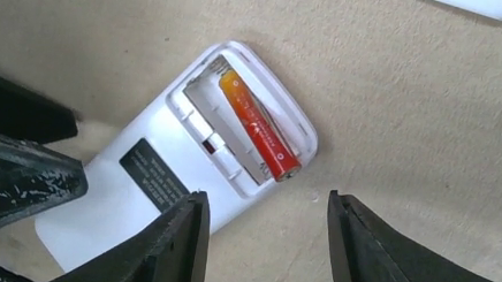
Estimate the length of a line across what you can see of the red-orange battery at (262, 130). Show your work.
Actual span ≈ 4.4 cm
Opposite edges: (226, 69), (290, 177)
Span in the image = sqrt((290 - 226)^2 + (177 - 69)^2) = 126 px
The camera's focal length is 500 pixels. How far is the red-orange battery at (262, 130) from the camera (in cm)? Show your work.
Depth = focal length * actual span / span in the image = 500 * 4.4 / 126 = 17.5 cm
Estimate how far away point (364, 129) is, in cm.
18.0
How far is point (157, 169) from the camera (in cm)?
19.2
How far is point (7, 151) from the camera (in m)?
0.16
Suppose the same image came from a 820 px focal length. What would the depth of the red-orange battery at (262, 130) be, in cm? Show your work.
Depth = focal length * actual span / span in the image = 820 * 4.4 / 126 = 28.6 cm
